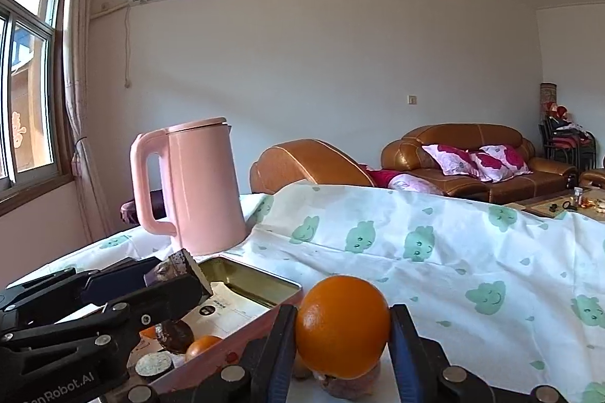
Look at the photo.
- Ranking the objects by how close they appear to the image's bottom edge, closest first, does the orange near (x=343, y=319) rank above the pink kettle near (x=206, y=222)?
= yes
- To help someone find the pink kettle near (x=206, y=222), should I tell them to look left of the orange near (x=343, y=319) in the image?
= yes
- If a robot used the pink kettle near (x=206, y=222)'s position as its estimate of where the orange near (x=343, y=319) is, which way would that estimate be off in the image, left or right?
= left
- At a constant speed, which of the pink kettle near (x=206, y=222) or the orange near (x=343, y=319) would the camera reach later if heading straight for it?
= the pink kettle
- Using a heat-style depth colormap where near is light and far is dark, would the pink kettle near (x=206, y=222) or the orange near (x=343, y=319) be the lighter patch? Answer the pink kettle near (x=206, y=222) or the orange near (x=343, y=319).
= the orange
